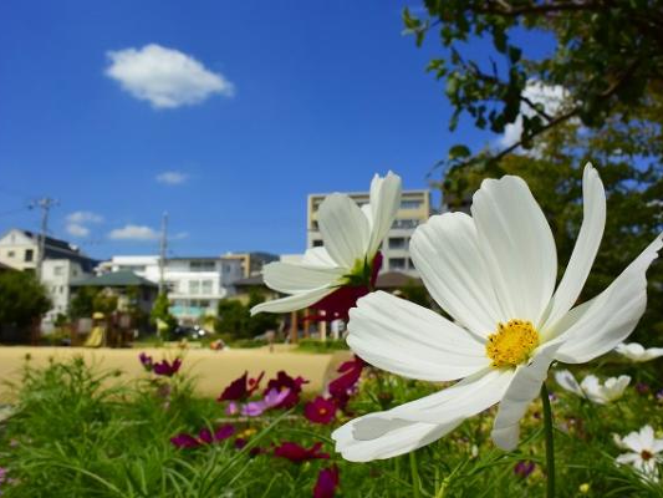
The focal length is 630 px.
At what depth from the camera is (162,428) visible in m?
2.20

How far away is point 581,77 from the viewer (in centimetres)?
556

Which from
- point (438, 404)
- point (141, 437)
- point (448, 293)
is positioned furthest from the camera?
point (141, 437)

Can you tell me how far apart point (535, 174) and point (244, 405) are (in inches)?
308

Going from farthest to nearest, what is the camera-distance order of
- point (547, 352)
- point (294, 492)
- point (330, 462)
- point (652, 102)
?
point (652, 102), point (330, 462), point (294, 492), point (547, 352)

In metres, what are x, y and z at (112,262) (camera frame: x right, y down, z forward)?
(-26.49, 1.58, 76.63)

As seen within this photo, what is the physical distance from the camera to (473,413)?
0.32 m

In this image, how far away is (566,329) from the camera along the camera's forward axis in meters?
0.40

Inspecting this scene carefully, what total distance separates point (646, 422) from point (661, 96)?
12.7 ft

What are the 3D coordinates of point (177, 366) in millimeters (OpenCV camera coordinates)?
(-556, 424, 2280)

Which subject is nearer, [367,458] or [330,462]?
[367,458]

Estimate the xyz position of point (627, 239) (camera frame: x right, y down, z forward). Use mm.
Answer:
(3599, -113, 7563)

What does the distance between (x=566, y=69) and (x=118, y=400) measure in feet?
7.98

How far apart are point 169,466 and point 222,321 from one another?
116 feet

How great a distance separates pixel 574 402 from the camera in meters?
2.07

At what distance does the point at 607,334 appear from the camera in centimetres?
32

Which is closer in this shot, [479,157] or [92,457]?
[92,457]

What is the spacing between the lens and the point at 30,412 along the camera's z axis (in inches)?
94.1

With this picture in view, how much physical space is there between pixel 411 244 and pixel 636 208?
6516 mm

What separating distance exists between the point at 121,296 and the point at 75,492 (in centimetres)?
5400

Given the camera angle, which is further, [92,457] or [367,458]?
[92,457]

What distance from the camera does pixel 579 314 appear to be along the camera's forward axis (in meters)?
0.39

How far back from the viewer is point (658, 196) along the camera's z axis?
5.92 metres
